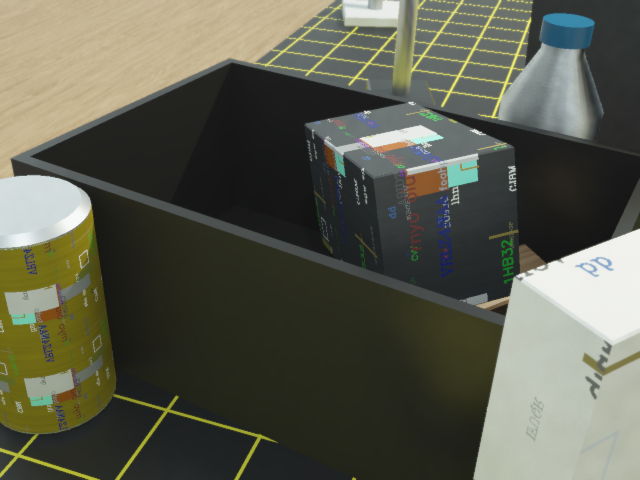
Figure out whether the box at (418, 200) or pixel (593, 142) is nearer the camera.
The box at (418, 200).
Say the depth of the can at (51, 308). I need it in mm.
359 millimetres.
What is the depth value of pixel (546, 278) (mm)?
229 millimetres.
